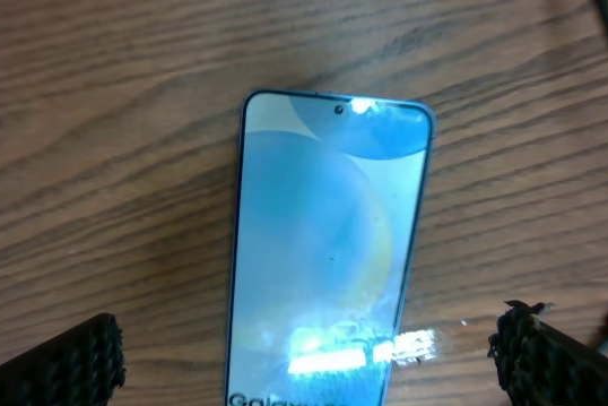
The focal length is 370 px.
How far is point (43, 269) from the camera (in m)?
0.171
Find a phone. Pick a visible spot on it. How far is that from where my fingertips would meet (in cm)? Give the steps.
Where the fingertips would meet: pixel (294, 334), depth ~ 9.5 cm
Phone: pixel (336, 147), depth ~ 14.5 cm
Forward = object depth - fingertip depth = 14.5 - 9.5 = 5.0 cm
Right of the fingertips ~ 1.6 cm
Down from the fingertips ~ -5.6 cm
Total distance = sqrt(forward**2 + right**2 + down**2) = sqrt(5.0**2 + 1.6**2 + (-5.6)**2) = 7.7 cm
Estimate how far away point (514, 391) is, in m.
0.088
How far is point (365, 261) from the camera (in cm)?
15.6
